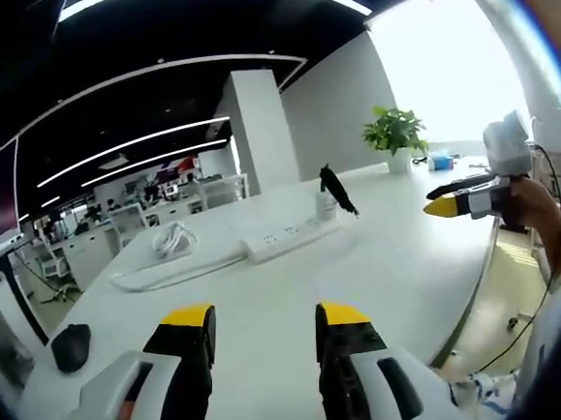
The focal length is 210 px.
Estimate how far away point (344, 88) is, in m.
2.42
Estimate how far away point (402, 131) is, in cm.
75.9
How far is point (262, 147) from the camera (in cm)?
329.0
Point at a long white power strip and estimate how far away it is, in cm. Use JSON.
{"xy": [264, 244], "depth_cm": 34.9}
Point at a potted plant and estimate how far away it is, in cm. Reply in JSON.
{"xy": [393, 133], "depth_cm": 78.8}
